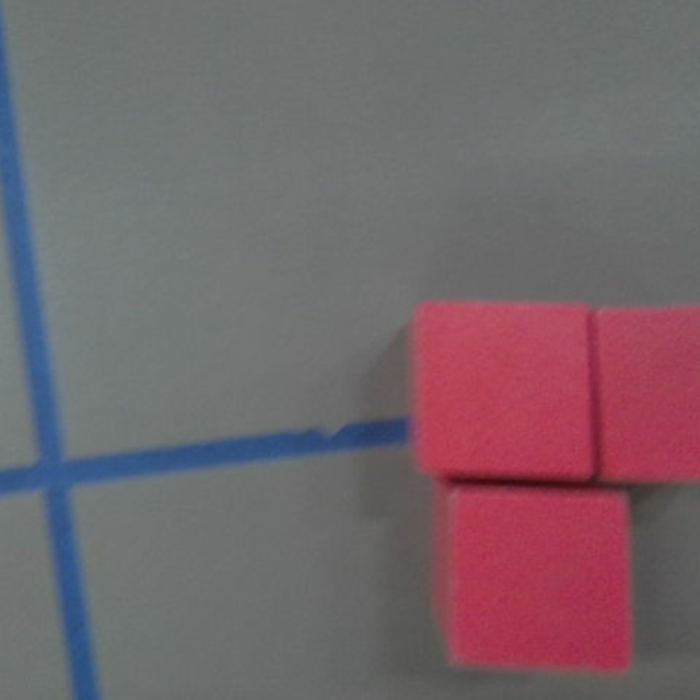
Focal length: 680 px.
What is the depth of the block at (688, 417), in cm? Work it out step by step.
True size ≈ 5.7 cm
Edges: (685, 307), (691, 480)
Apparent size = √((691 - 685)² + (480 - 307)²) = 173 px
Depth = focal length · true size / apparent size = 680 · 5.7 / 173 = 22.4 cm
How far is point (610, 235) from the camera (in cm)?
25.2
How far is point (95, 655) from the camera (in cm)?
26.0
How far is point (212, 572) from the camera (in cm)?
25.8
